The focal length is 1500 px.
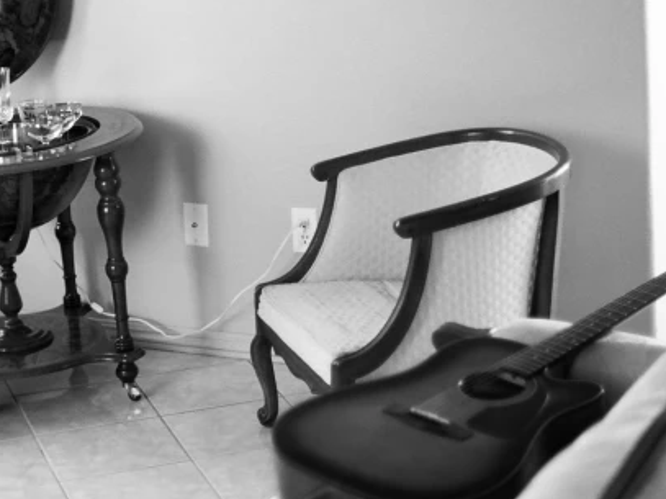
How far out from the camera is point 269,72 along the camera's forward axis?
13.2ft

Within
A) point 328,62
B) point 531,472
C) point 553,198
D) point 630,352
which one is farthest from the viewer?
point 328,62

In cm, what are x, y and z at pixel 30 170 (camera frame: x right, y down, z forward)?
(-73, -19, 358)

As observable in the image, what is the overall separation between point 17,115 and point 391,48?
99cm

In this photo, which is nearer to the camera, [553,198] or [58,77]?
[553,198]

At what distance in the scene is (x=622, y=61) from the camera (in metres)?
3.64

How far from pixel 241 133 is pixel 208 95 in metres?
0.14

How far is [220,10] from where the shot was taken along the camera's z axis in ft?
13.2

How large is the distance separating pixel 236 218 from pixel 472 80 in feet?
2.60

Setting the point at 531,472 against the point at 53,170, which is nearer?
the point at 531,472

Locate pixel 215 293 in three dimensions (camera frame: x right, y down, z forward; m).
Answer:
(-0.33, 0.13, 4.26)

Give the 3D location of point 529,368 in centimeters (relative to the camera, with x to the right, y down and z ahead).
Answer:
(29, 18, 225)

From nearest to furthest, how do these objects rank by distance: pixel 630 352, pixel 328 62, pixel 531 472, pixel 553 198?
pixel 531 472, pixel 630 352, pixel 553 198, pixel 328 62

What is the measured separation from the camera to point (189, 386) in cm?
407

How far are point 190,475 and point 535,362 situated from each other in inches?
56.8

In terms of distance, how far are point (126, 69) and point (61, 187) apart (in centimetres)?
56

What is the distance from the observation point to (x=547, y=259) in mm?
3353

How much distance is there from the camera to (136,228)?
4.31 metres

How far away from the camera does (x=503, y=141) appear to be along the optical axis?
12.0ft

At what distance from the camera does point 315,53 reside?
3949 mm

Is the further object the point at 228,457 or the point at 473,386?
the point at 228,457

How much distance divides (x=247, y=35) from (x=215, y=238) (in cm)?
59

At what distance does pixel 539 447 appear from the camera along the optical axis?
81.2 inches
